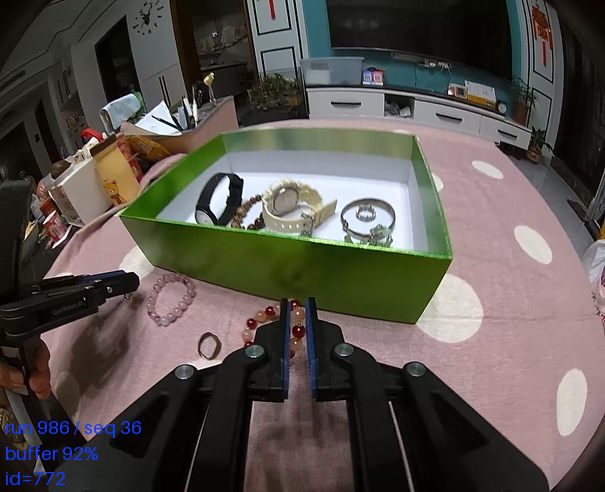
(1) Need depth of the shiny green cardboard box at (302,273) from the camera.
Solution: approximately 144 mm
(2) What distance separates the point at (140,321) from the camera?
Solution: approximately 175 mm
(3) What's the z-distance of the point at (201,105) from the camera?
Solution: approximately 490 mm
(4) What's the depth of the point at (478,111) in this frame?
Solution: approximately 1182 mm
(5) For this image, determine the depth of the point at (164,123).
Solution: approximately 388 mm
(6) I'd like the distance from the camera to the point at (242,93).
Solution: approximately 3140 mm
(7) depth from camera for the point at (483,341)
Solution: approximately 127 mm
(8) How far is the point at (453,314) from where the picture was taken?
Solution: approximately 150 mm
